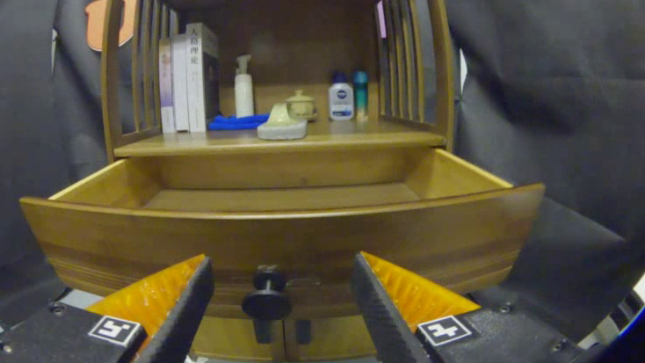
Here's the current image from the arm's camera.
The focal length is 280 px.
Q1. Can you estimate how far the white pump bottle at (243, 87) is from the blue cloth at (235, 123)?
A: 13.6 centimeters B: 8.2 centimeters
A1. A

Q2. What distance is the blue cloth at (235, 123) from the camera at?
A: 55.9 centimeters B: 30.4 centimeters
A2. A

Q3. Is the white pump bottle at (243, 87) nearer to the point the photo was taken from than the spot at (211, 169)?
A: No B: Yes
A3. A

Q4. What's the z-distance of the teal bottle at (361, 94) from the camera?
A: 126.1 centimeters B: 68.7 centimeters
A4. B

